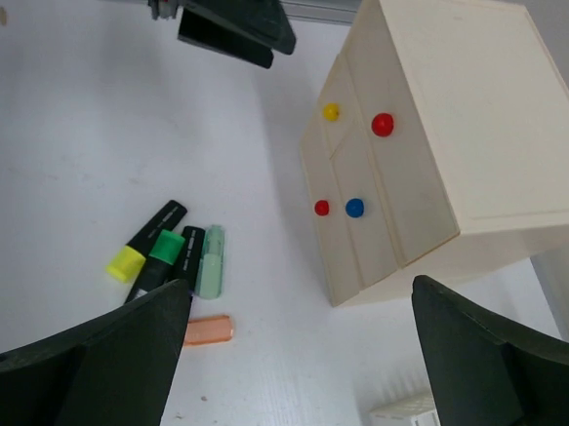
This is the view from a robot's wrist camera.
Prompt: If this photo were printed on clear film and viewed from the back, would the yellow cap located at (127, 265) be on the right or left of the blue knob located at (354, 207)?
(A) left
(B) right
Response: B

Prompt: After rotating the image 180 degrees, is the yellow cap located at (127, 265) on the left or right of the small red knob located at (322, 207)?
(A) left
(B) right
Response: B

